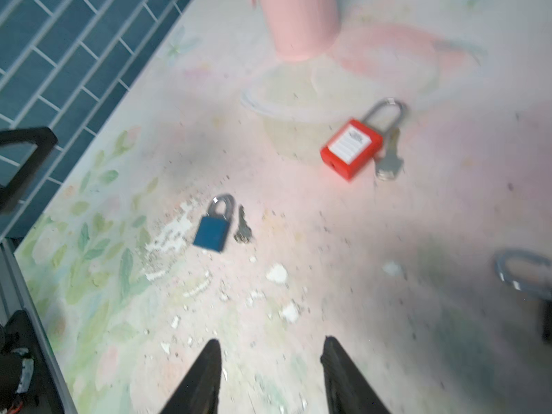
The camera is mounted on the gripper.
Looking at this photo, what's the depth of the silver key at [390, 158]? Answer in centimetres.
I'd estimate 23.1 cm.
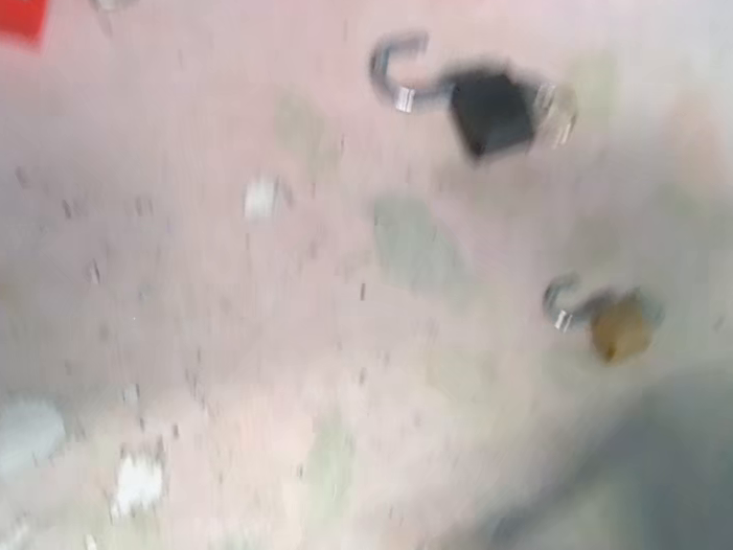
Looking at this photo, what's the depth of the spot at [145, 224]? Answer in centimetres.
I'd estimate 21.8 cm.
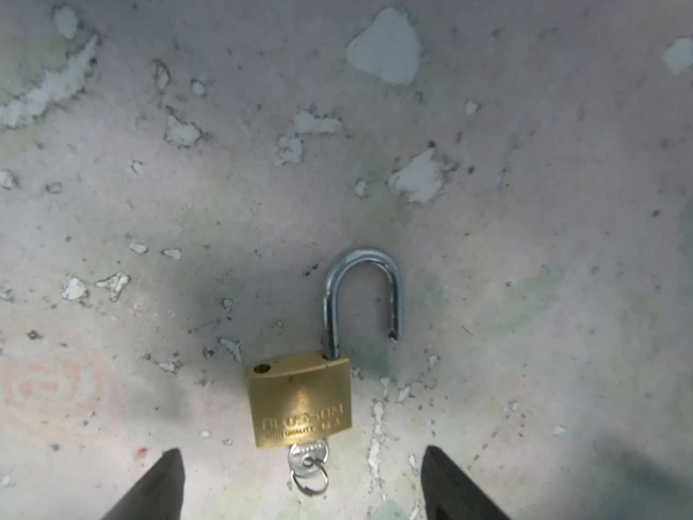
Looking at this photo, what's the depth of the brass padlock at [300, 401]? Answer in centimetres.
I'd estimate 9.8 cm.
